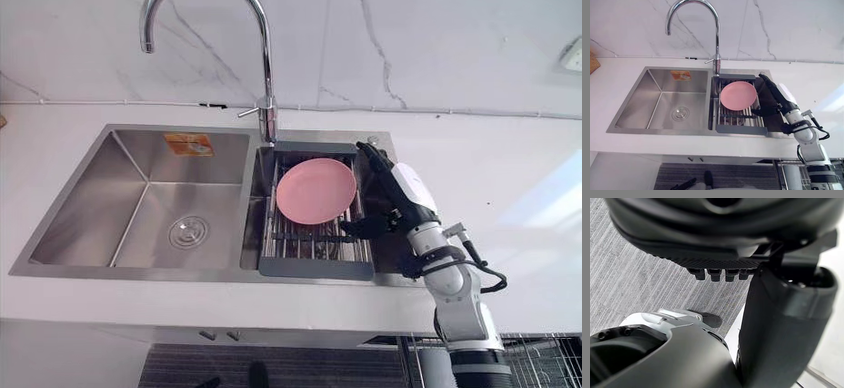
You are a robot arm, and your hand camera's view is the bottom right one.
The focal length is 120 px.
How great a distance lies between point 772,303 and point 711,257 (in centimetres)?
3.8

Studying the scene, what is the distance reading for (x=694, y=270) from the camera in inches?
4.68

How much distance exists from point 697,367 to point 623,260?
0.694 metres

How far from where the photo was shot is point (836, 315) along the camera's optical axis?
188mm

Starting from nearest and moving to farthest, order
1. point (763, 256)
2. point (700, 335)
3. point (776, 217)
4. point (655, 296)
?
point (776, 217) → point (763, 256) → point (700, 335) → point (655, 296)

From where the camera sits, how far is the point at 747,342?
66mm

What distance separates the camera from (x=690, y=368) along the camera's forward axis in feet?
0.218

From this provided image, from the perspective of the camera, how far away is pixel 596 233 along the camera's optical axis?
53.0 centimetres

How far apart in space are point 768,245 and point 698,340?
0.268 ft

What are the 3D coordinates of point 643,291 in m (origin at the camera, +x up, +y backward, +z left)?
(0.036, -0.572, 0.378)

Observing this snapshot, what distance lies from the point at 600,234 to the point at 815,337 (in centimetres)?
83.5

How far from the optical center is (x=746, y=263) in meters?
0.074

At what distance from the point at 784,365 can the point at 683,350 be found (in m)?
0.058

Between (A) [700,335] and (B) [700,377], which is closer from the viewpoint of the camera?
(B) [700,377]

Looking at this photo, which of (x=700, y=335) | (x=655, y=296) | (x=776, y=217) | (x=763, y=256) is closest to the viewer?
(x=776, y=217)

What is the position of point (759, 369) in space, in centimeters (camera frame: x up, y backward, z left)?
(-3.6, -6.0, -1.9)

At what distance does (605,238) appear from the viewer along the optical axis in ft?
1.758

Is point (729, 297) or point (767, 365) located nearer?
point (767, 365)

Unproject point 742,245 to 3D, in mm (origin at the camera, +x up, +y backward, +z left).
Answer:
(23, -51, -9)

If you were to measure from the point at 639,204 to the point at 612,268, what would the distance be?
710 millimetres

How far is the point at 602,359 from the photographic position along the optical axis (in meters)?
0.063

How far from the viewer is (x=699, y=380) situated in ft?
0.211

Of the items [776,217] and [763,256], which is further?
[763,256]
